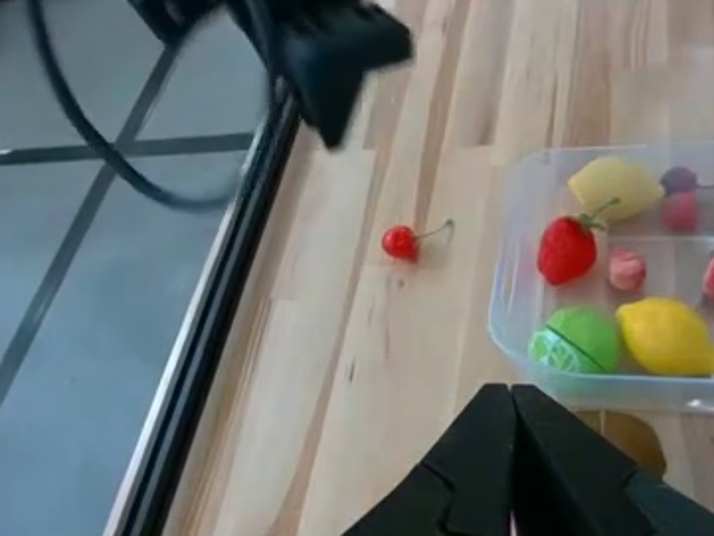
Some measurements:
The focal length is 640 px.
Is the distance from the camera to the surface at (86,410) smaller than the distance from the camera to the surface at (404,194)? Yes or no? No.
Is the distance from the camera to the surface at (313,173) smaller than the distance from the camera to the surface at (212,362)? Yes or no? No.
Is the distance from the camera to the surface at (574,113) smaller than the distance from the camera to the surface at (378,457)? Yes or no? No.
Determine whether the surface at (659,34) is positioned at a distance of less than 600 millimetres from the camera. Yes or no? Yes.
